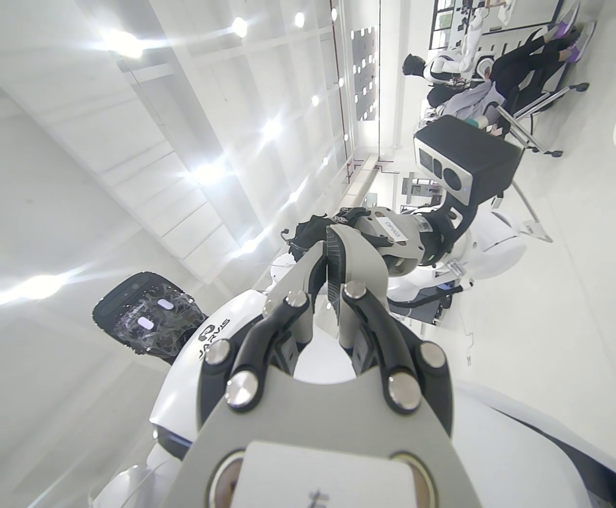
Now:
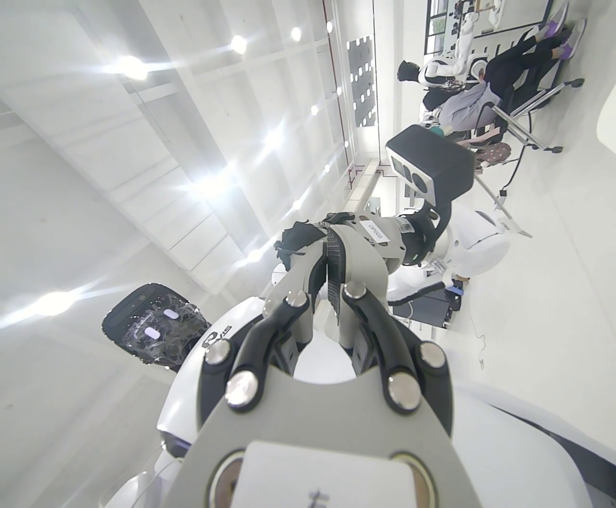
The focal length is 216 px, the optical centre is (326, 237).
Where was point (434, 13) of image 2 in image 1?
[441, 7]
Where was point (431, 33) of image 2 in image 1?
[437, 28]
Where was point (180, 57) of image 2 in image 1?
[177, 36]
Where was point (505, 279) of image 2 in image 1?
[496, 279]
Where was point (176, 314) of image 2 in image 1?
[171, 305]
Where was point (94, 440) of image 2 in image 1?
[82, 425]
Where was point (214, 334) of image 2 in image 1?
[211, 327]
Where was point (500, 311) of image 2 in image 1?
[489, 310]
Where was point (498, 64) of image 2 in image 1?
[505, 63]
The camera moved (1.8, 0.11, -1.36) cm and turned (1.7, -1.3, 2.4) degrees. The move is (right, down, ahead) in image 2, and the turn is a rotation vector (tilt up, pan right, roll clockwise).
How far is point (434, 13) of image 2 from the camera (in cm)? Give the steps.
Same point in image 1: (441, 7)
Lens distortion: small
Corrected for the turn = (441, 7) rotated by (-1.7, 1.3, -2.4) degrees = (434, 13)
Parallax in x = 434 - 434 = 0 px, too small to triangulate
Depth ≈ 445.5 cm
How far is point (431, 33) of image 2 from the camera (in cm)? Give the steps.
Same point in image 1: (437, 28)
Lens distortion: small
Corrected for the turn = (437, 28) rotated by (-1.7, 1.3, -2.4) degrees = (431, 33)
Parallax in x = 431 - 431 = 0 px, too small to triangulate
Depth ≈ 466.6 cm
